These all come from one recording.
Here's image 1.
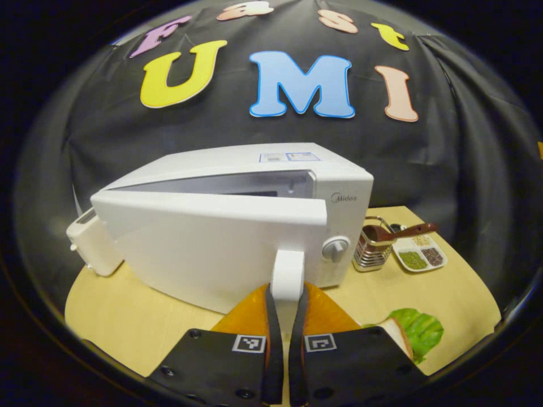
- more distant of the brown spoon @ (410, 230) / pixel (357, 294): Pixel (357, 294)
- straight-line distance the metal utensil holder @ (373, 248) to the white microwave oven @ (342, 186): 0.219 m
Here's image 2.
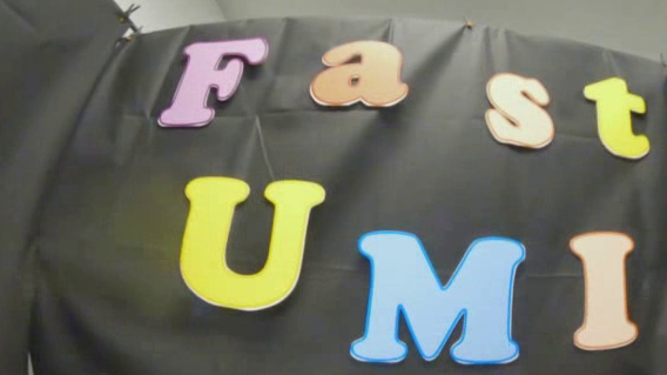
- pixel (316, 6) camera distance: 2.341 m
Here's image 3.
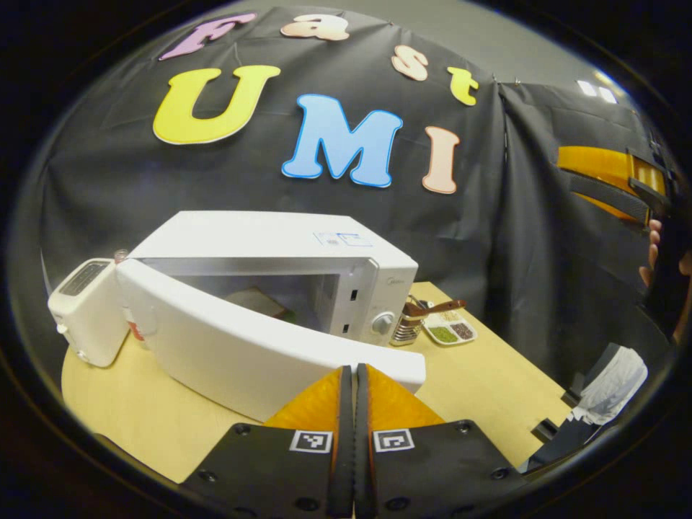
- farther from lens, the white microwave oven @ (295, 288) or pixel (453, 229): Pixel (453, 229)
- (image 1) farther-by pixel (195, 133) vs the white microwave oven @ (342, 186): 0.321 m
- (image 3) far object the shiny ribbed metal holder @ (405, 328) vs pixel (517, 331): Pixel (517, 331)
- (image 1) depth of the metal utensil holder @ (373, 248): 0.322 m
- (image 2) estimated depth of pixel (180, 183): 0.906 m
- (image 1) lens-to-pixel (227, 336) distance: 0.065 m
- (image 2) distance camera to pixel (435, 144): 0.862 m
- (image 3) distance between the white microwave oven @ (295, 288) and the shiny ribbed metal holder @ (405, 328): 0.285 m
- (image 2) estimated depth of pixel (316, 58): 1.020 m
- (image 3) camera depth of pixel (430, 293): 0.822 m
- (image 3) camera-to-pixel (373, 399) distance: 0.092 m
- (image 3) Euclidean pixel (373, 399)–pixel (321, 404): 0.025 m
